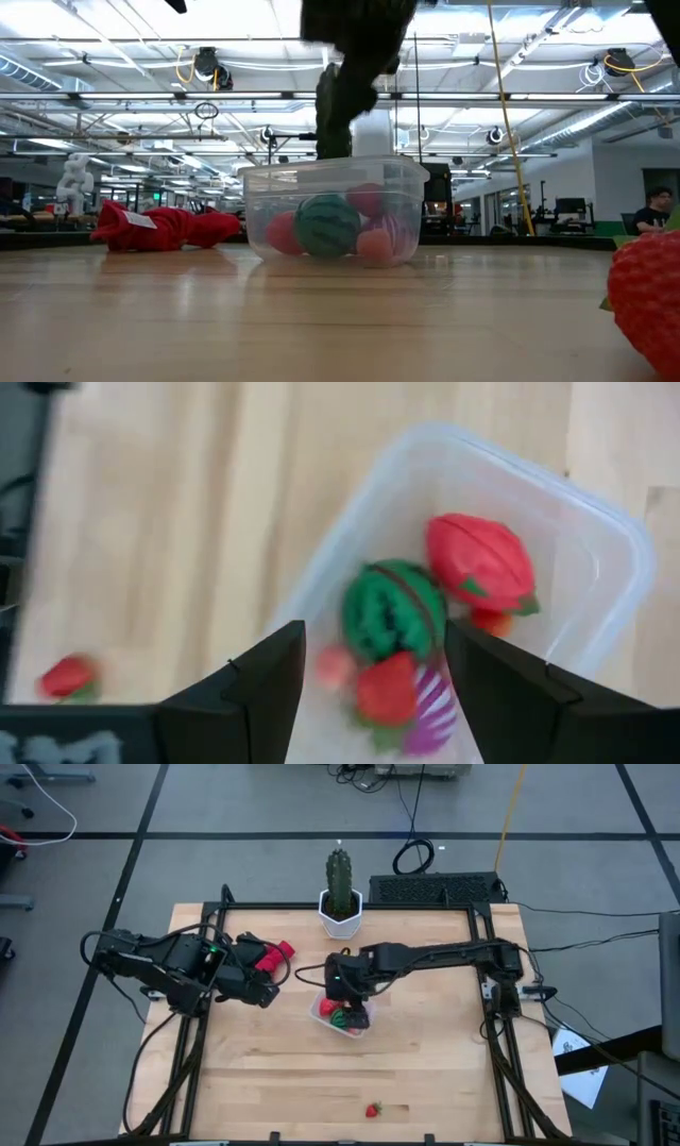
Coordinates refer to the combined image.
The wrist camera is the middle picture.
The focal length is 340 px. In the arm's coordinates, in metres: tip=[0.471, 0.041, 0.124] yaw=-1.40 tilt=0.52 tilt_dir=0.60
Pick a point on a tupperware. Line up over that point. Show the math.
Tupperware: at (595, 530)
Going straight down, the gripper lands at: (392, 625)
Offset right in the image ~ 0.122 m
Offset up in the image ~ 0.058 m
Image right, in the arm's axes = (cos(yaw), sin(yaw)) = (cos(-1.40), sin(-1.40)) = (0.170, -0.985)
Image up, in the arm's axes = (-sin(yaw), cos(yaw)) = (0.985, 0.170)
Move = offset right * image right + offset up * image up = 0.122 * (0.170, -0.985) + 0.058 * (0.985, 0.170) = (0.078, -0.110) m
Goal = tip + move = (0.471, 0.041) + (0.078, -0.110) = (0.549, -0.069) m
Distance to move = sqrt(0.078**2 + (-0.110)**2) = 0.135 m
Already lined up (within 0.02 m)? 0.135 >= 0.02, so no
